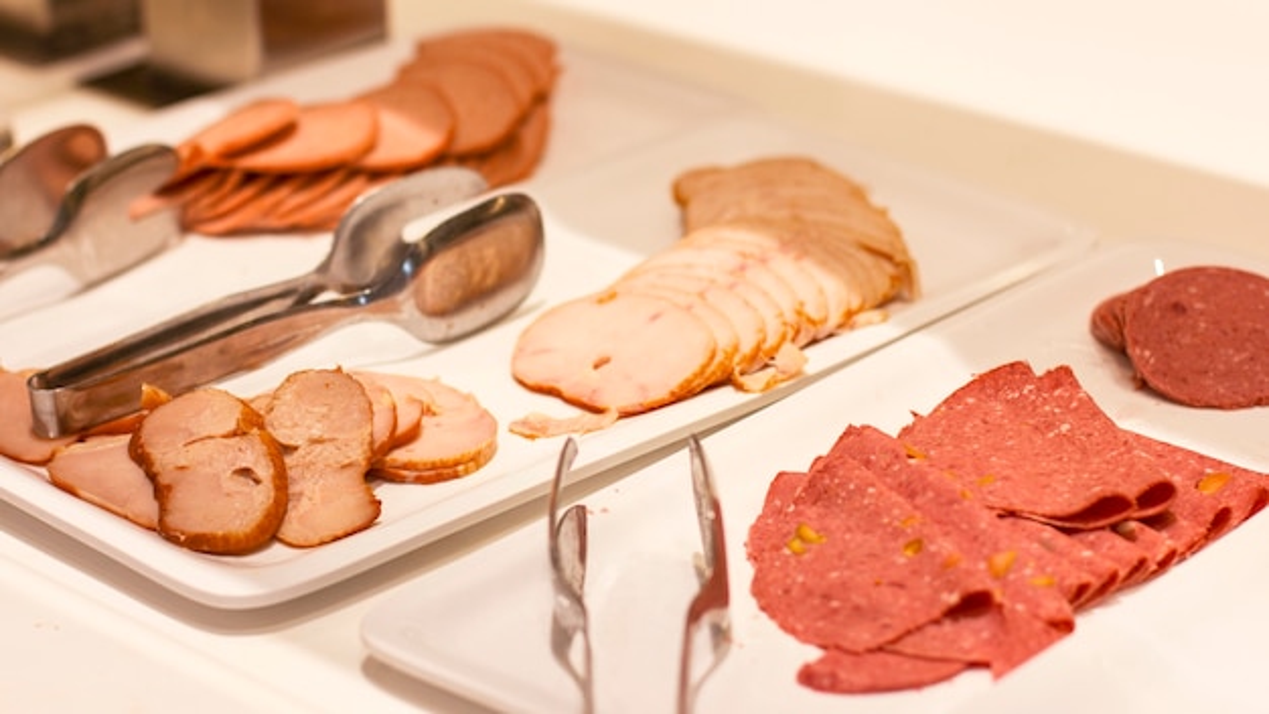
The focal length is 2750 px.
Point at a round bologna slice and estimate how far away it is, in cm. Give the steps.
Pixel: (615, 353)
Edges: (513, 353), (714, 351)
Size in pixels = sqrt((714 - 513)^2 + (353 - 351)^2) = 201 px
Physical size ≈ 7.5 cm
Depth = focal length * physical size / size in pixels = 2750 * 7.5 / 201 = 102.6 cm
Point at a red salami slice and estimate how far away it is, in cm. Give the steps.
Pixel: (1040, 451)
Edges: (919, 416), (1170, 497)
Size in pixels = sqrt((1170 - 919)^2 + (497 - 416)^2) = 264 px
Physical size ≈ 9.1 cm
Depth = focal length * physical size / size in pixels = 2750 * 9.1 / 264 = 94.8 cm
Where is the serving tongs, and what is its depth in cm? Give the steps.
Pixel: (325, 297)
Edges: (33, 410), (540, 216)
Size in pixels = sqrt((540 - 33)^2 + (410 - 216)^2) = 543 px
Physical size ≈ 21.0 cm
Depth = focal length * physical size / size in pixels = 2750 * 21.0 / 543 = 106.4 cm
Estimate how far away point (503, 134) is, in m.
1.228
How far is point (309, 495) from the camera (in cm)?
93.3
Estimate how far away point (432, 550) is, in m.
0.942
